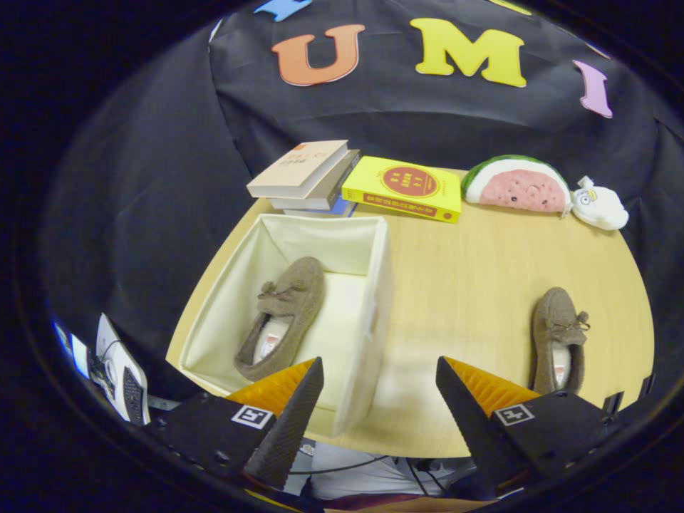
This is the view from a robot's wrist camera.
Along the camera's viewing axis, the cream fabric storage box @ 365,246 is 29.9 centimeters out.
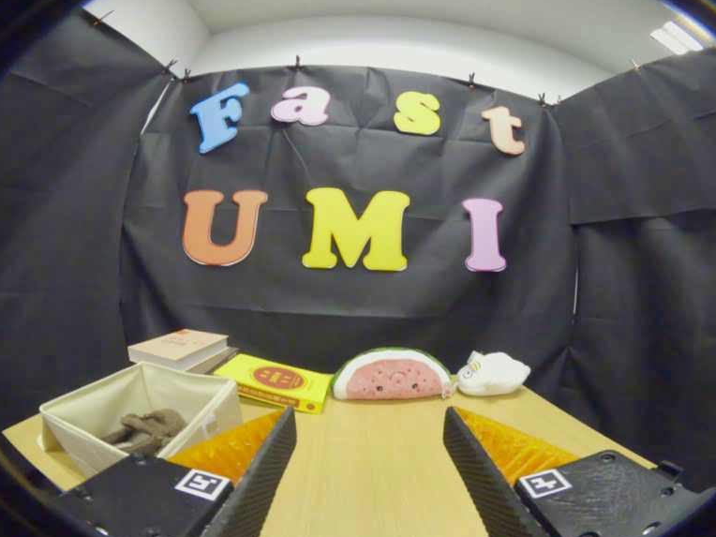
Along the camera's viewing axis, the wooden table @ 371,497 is 30.5 centimeters out.
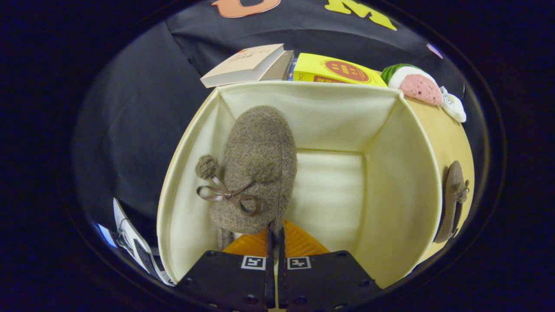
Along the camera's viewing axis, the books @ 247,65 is 23.6 centimeters out.
